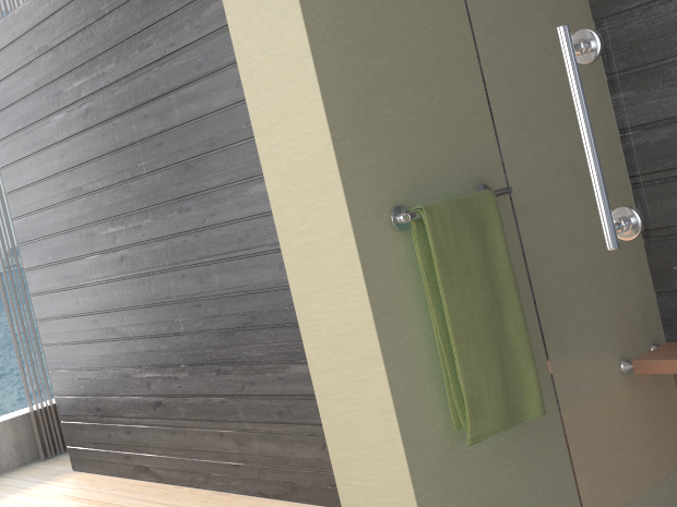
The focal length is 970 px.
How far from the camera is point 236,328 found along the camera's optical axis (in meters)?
3.46

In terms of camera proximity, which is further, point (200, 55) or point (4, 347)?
point (4, 347)

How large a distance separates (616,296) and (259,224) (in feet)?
6.56

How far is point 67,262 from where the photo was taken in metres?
4.27

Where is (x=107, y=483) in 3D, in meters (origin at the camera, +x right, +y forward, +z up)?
(-1.03, 4.27, -1.03)

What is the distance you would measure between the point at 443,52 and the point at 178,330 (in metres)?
2.15

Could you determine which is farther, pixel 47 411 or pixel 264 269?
pixel 47 411

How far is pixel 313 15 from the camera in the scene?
165 cm

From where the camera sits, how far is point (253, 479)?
3567mm

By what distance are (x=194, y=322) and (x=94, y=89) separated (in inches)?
40.5

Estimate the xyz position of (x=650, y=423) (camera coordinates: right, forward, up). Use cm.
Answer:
(42, 136, -23)

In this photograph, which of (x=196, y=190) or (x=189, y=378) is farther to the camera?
(x=189, y=378)

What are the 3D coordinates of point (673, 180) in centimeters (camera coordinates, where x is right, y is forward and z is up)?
(42, 126, 9)

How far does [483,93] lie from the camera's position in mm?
1930

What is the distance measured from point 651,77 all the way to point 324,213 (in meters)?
0.63

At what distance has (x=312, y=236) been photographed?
5.66 ft

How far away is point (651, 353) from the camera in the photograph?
4.37 feet

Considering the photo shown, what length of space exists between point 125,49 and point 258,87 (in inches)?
79.5

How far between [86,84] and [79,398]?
151cm

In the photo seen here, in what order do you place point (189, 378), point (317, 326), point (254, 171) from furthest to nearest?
1. point (189, 378)
2. point (254, 171)
3. point (317, 326)

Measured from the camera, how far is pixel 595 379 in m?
1.40

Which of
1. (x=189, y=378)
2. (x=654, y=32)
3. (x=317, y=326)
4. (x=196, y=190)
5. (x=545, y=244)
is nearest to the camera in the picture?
(x=654, y=32)

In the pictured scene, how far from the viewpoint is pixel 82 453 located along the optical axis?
14.9 feet
